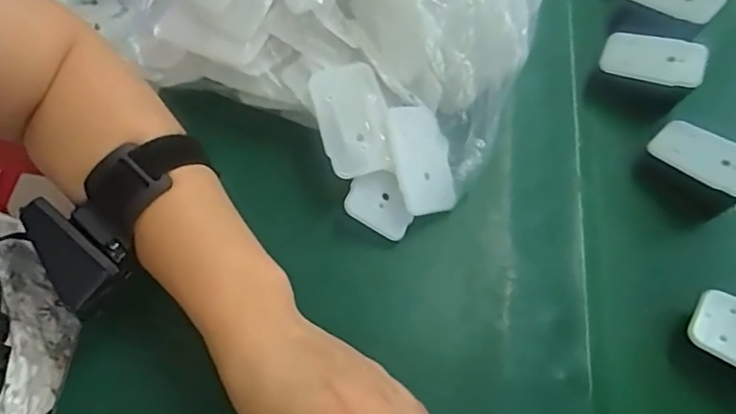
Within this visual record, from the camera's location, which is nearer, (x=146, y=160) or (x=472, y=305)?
(x=146, y=160)

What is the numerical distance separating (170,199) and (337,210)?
11.2 cm

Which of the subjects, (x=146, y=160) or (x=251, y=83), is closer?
(x=146, y=160)

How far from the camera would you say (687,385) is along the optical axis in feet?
1.130

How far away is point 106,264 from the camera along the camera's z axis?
28.3 cm

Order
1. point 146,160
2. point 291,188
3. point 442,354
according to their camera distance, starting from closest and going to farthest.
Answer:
point 146,160
point 442,354
point 291,188

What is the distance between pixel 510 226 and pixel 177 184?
21.0 cm

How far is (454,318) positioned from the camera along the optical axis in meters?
0.341

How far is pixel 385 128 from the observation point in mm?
353

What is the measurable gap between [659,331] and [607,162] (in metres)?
0.122

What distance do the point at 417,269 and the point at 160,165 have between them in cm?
16.1

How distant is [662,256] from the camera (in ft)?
1.262

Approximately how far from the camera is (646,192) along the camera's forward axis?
0.404 meters

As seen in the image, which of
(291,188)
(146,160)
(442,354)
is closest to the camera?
(146,160)

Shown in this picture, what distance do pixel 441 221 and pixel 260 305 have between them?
0.141 metres

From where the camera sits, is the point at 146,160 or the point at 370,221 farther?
the point at 370,221

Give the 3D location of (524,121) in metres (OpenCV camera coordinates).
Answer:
(0.114, -0.062, 0.412)

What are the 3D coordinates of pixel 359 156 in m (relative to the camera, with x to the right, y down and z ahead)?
(-0.005, -0.031, 0.347)

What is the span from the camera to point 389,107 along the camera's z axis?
1.167 feet

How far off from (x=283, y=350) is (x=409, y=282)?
10.6 cm

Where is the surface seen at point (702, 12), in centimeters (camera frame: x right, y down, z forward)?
(24.9, -14.5, 42.0)

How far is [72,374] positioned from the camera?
0.310 metres

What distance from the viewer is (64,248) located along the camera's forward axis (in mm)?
290
